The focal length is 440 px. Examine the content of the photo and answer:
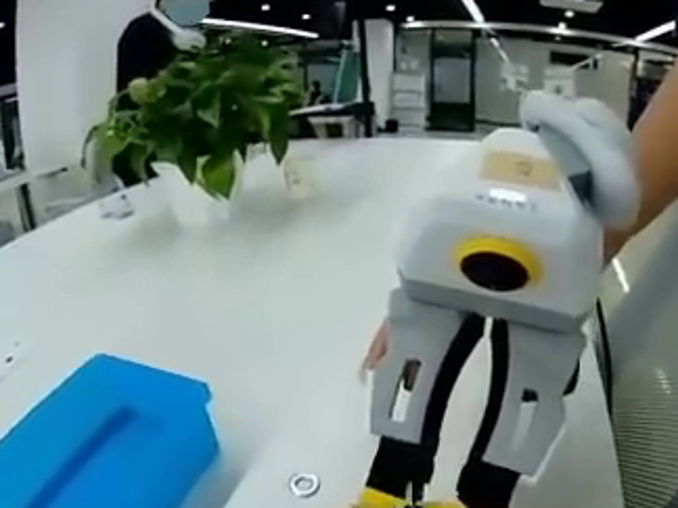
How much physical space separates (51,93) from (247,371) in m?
3.085

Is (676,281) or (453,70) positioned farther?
(453,70)

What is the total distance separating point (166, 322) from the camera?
0.452 metres

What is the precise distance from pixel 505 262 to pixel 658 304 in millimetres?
283

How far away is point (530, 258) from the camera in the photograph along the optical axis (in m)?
0.126

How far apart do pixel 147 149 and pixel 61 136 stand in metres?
2.599

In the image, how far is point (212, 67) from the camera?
700 mm

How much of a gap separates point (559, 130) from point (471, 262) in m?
0.060

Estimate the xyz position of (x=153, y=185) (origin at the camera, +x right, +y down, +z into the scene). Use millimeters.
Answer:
(-554, -215, 1230)

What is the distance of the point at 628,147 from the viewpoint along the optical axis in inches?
5.31

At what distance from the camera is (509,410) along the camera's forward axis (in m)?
0.150

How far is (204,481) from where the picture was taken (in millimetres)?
250

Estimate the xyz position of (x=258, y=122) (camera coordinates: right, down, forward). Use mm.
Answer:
(-134, -215, 692)

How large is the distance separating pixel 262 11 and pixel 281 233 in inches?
209.65

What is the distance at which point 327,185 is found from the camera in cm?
101.7

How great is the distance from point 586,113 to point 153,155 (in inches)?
28.37

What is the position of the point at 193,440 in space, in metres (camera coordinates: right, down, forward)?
(-0.094, 0.112, 0.248)

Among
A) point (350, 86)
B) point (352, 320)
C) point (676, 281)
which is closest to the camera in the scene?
point (676, 281)

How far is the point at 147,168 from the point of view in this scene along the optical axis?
2.396ft

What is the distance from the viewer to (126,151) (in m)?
0.676

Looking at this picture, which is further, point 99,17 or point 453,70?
point 453,70

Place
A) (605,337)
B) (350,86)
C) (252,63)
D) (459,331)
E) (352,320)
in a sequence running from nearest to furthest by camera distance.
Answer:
(459,331) < (605,337) < (352,320) < (252,63) < (350,86)

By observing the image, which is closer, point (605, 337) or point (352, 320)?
point (605, 337)
